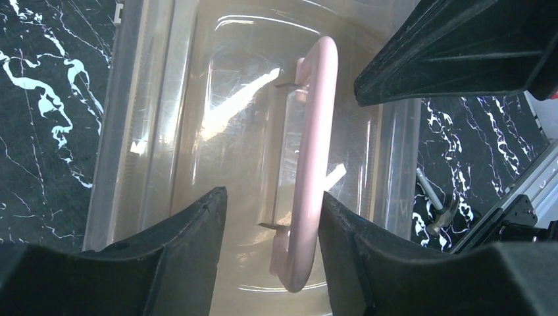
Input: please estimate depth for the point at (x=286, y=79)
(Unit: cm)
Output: Roughly 17.8 cm from the viewpoint.
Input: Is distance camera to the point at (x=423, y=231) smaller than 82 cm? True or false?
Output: True
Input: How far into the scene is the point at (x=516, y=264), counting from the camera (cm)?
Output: Somewhere near 3.2 cm.
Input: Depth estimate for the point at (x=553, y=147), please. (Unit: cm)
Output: I'd estimate 60.8 cm.
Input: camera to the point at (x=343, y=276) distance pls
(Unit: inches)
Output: Maybe 3.5 in.
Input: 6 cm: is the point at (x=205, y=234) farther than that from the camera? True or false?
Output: True
